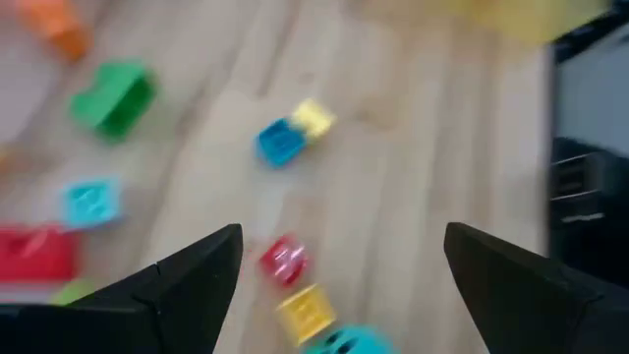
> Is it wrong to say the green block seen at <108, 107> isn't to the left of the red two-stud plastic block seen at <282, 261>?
yes
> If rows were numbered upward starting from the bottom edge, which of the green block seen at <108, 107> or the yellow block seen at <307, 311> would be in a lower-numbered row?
the yellow block
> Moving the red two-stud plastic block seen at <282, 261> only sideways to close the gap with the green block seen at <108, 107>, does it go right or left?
left
